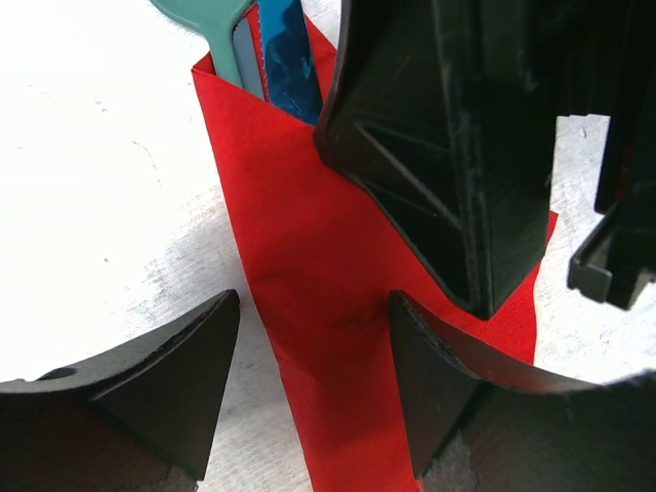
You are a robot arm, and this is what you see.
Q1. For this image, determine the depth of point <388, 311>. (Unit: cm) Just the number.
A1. 15.4

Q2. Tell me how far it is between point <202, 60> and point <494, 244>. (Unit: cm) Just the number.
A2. 11.7

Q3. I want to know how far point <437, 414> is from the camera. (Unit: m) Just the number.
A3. 0.085

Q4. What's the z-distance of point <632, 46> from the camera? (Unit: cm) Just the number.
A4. 6.1

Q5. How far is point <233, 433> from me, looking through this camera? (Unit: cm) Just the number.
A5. 16.2

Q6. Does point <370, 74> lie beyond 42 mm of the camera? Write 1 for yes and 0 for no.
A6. 1

